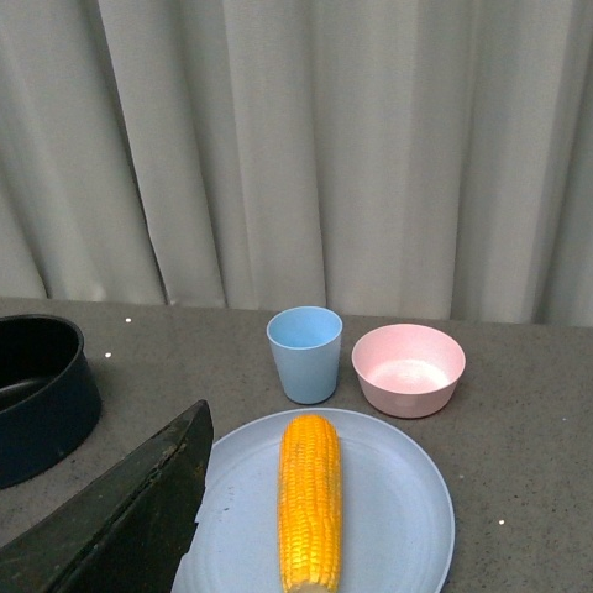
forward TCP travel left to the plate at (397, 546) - 15.7 centimetres.
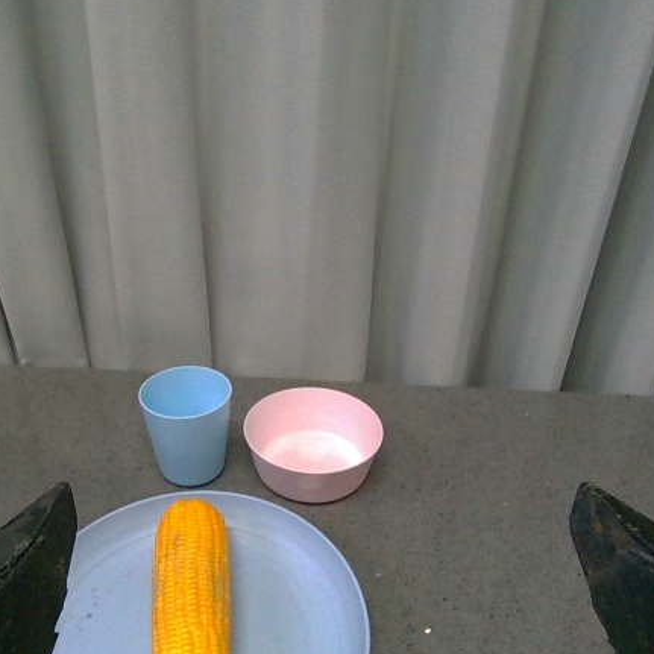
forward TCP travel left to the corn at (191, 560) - 20.0 centimetres.
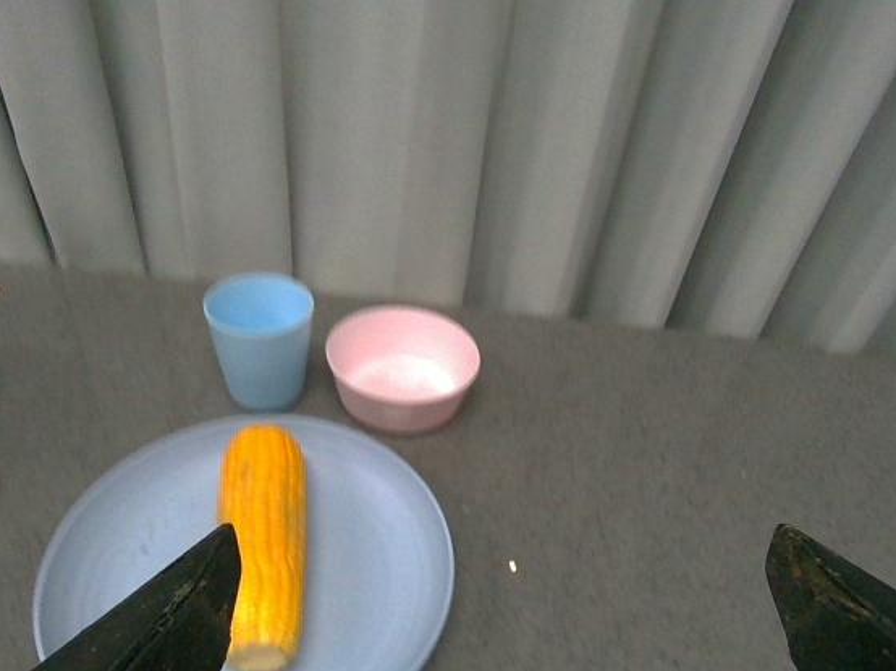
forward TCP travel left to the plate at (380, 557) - 22.0 centimetres.
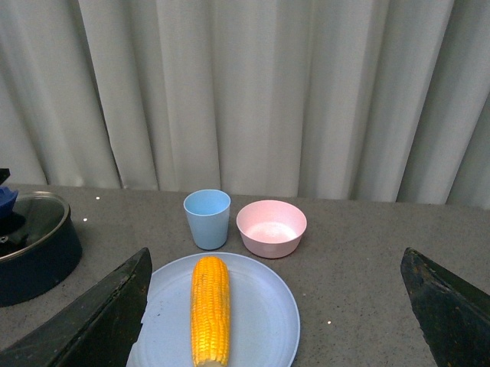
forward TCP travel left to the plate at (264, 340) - 15.4 centimetres.
